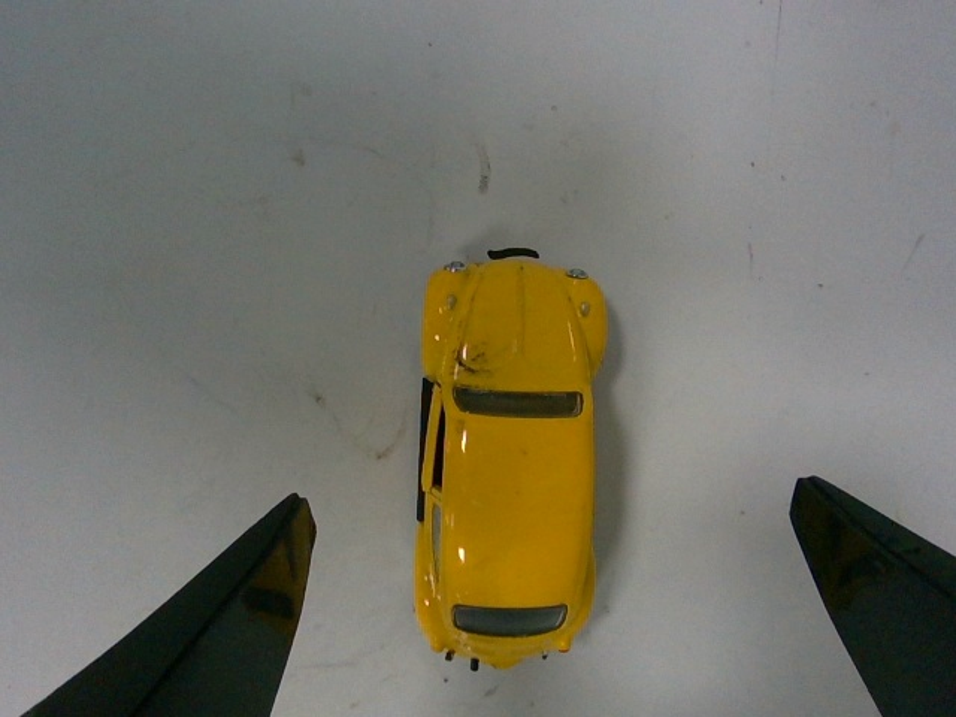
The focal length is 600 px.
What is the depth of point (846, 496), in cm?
8.7
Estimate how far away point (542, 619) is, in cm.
13.2
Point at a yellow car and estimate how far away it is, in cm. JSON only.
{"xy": [513, 327], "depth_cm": 13.9}
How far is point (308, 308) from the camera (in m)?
0.164
